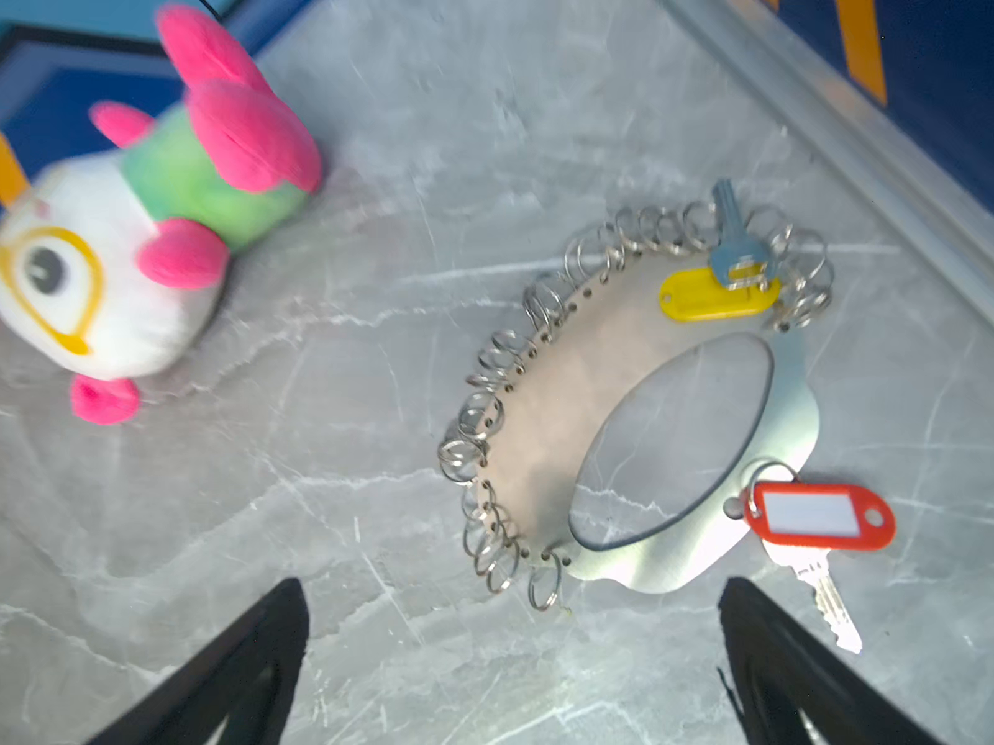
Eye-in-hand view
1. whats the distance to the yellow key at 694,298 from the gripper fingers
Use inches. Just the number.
5.7
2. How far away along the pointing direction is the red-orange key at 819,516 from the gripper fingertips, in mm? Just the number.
55
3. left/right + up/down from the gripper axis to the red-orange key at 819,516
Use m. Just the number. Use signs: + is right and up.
+0.119, -0.035
